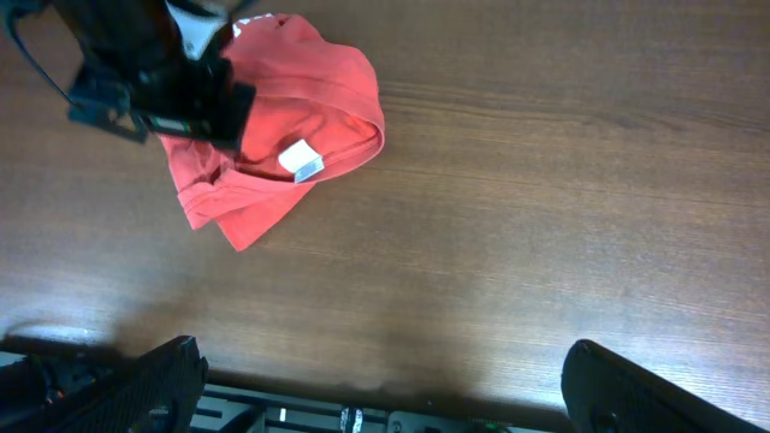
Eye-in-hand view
The distance between the lens and the red fabric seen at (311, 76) is 38.2cm.
Seen from the wrist camera, the red fabric is offset from the fingertips by 7.2cm to the left.
As shown by the wrist cam, the gripper reaches the red fabric in aim by moving up.
